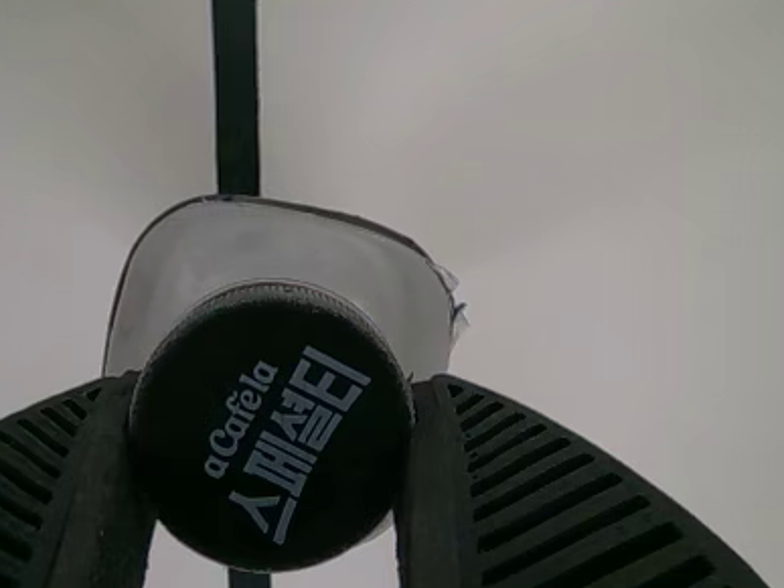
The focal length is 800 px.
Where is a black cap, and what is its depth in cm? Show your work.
Location: (272, 412)
Edge pixels: (247, 569), (292, 284)
Size in the image = √((292 - 247)² + (569 - 284)²) = 289 px
True size ≈ 4.1 cm
Depth = focal length × true size / size in the image = 800 × 4.1 / 289 = 11.3 cm
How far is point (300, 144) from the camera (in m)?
0.35
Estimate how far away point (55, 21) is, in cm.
34.0
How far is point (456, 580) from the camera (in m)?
0.08
